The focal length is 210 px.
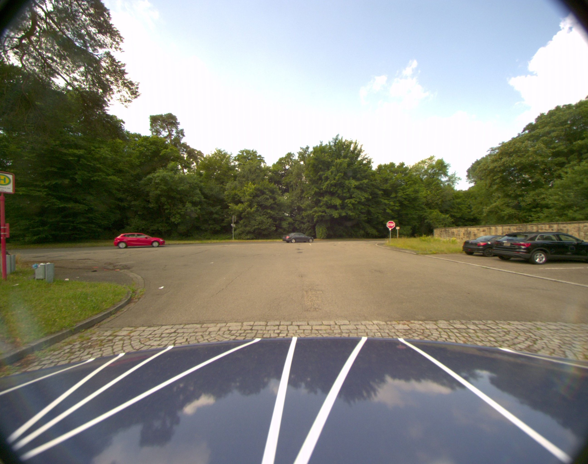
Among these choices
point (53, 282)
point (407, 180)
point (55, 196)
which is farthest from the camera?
point (407, 180)

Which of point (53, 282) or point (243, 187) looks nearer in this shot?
point (53, 282)

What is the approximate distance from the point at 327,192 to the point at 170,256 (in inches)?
1160

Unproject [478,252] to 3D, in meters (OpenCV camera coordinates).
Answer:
(11.69, 1.13, 13.13)

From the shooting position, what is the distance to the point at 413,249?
18656 millimetres

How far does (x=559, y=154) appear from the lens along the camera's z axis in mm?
29190

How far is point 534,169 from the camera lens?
28.8 metres

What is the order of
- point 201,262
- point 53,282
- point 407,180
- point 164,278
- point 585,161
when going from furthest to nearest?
1. point 407,180
2. point 585,161
3. point 201,262
4. point 164,278
5. point 53,282

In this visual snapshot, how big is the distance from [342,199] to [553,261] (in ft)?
93.6

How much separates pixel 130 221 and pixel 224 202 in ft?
61.5

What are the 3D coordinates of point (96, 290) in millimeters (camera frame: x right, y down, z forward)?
(-5647, 1602, 5872)

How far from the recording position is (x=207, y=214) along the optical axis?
141 feet

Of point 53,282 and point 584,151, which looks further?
point 584,151

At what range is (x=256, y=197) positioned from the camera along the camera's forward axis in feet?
135

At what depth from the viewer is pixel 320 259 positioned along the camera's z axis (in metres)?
11.9

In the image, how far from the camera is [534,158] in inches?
1110

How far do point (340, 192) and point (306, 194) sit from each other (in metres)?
10.1

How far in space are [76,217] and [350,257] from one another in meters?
30.6

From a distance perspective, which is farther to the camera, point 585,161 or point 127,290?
point 585,161

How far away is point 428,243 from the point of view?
21076 mm

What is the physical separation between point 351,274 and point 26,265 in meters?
15.0

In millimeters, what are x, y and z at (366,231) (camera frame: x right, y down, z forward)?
(16277, -564, 47179)

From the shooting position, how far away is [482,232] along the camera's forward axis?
21.3 m
